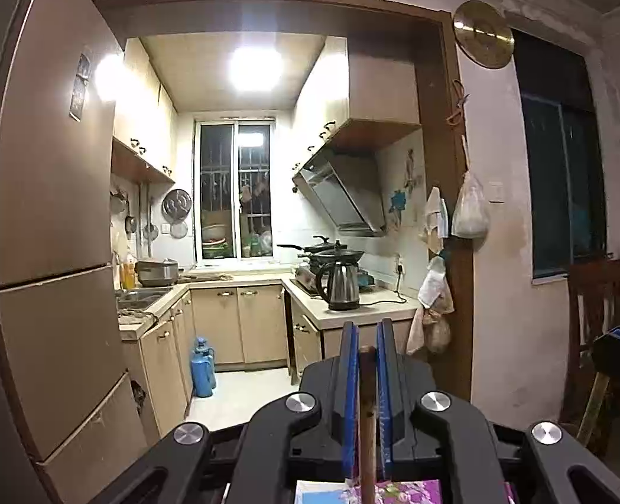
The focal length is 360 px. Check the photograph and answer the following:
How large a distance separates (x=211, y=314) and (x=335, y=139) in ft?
5.829

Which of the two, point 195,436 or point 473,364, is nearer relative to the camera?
point 195,436

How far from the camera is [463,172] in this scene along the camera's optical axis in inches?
52.96

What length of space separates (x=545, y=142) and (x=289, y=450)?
1.994 metres

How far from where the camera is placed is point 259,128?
136.34 inches

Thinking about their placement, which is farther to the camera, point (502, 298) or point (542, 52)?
point (542, 52)

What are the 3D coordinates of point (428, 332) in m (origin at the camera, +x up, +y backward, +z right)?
(-0.352, -1.474, 0.497)

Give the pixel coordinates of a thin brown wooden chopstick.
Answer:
(367, 483)

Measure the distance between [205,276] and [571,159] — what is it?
112.57 inches

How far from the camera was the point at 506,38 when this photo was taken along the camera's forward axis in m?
1.342

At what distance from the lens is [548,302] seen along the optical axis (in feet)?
4.873

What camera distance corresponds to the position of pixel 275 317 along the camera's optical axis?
9.741 feet

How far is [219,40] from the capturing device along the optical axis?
1937 millimetres

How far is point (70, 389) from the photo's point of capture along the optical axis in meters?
0.681

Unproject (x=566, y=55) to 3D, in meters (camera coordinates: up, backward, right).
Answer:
(1.239, -1.603, 1.560)

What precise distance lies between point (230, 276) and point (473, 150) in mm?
2255

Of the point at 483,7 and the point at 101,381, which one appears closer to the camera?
the point at 101,381

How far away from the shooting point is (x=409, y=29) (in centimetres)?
140.4
